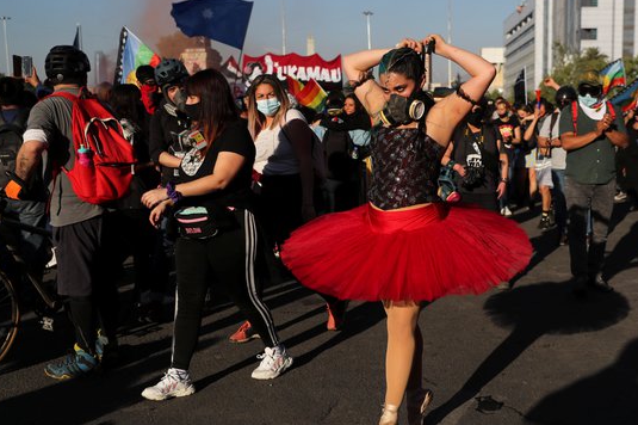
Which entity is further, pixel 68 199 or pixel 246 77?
pixel 246 77

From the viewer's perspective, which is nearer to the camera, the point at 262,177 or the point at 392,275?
the point at 392,275

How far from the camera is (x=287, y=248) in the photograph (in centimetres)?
449

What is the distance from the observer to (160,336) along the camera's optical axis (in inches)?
259

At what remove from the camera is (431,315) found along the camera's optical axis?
7.09 m

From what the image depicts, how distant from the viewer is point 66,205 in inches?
205

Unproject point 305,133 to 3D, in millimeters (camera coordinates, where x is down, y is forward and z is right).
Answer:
(-654, 6358, -107)

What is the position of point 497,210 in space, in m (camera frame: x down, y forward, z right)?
(-0.02, 8.58, 2.01)

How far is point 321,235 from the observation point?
436cm

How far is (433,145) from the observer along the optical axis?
3.93 meters

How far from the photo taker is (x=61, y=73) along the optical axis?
17.0ft

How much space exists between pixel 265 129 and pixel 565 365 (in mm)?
3010

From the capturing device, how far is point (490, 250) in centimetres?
400

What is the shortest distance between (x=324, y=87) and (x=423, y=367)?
57.5ft

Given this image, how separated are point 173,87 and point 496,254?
3741 millimetres

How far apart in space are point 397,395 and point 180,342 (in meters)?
1.71

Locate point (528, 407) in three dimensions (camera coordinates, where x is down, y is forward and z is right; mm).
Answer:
(1198, 4660, 1290)

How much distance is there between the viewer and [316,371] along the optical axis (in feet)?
17.9

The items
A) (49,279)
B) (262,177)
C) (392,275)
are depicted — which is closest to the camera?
(392,275)

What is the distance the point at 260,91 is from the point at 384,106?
252 cm

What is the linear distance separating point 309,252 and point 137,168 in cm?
202

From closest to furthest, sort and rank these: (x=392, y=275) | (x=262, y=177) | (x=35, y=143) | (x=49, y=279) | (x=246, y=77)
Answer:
(x=392, y=275) < (x=35, y=143) < (x=262, y=177) < (x=49, y=279) < (x=246, y=77)

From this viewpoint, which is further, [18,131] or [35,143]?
[18,131]
